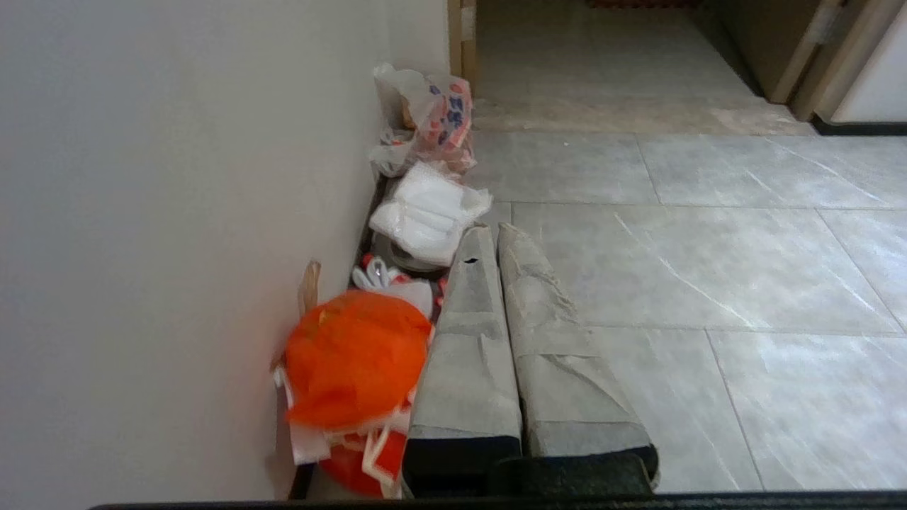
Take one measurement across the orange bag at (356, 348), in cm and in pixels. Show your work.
True size: about 20.2 cm
Endpoints: (340, 429), (368, 292)
Size in the image = sqrt((368 - 340)^2 + (429 - 292)^2) = 140 px
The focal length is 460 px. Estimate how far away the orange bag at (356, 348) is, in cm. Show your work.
Depth = focal length * true size / size in the image = 460 * 20.2 / 140 = 66.4 cm
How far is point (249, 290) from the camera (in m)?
0.599
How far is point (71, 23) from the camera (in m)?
0.332
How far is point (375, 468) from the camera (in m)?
0.613
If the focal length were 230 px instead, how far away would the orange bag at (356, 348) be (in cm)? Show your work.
Depth = focal length * true size / size in the image = 230 * 20.2 / 140 = 33.2 cm
